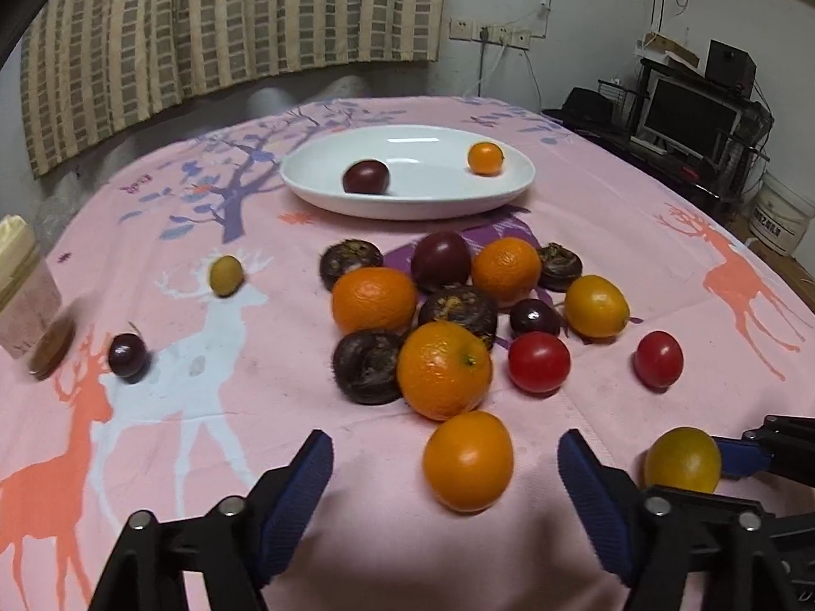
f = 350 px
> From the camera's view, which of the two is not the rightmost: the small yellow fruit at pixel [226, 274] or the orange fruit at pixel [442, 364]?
the small yellow fruit
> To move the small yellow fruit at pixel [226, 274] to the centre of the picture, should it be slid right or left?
right
